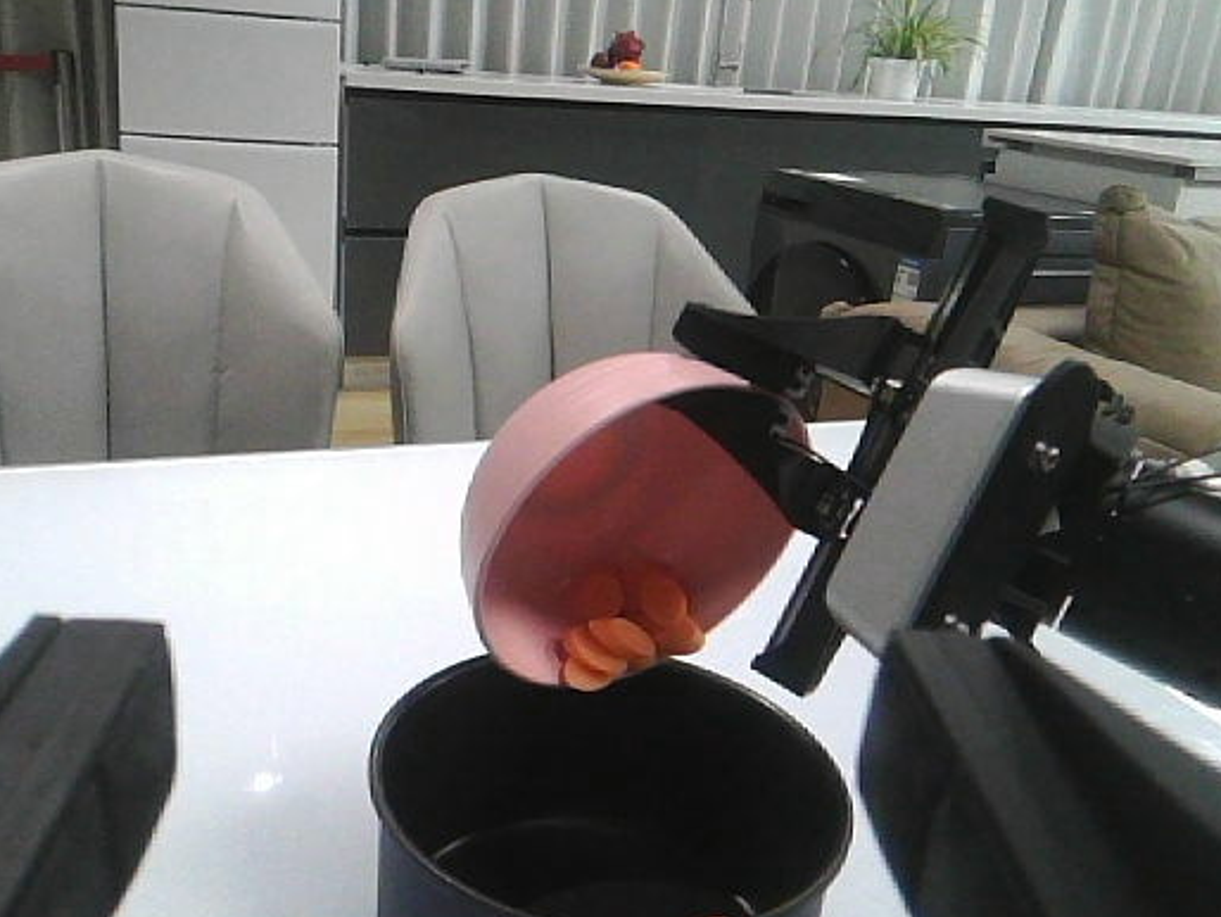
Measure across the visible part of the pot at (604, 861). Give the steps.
Real span ≈ 15.6 cm
Edges: (378, 857), (842, 857)
Span in pixels = 842 - 378 = 464 px
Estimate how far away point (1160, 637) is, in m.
0.305
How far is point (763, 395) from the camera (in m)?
0.361
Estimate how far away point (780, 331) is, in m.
0.364
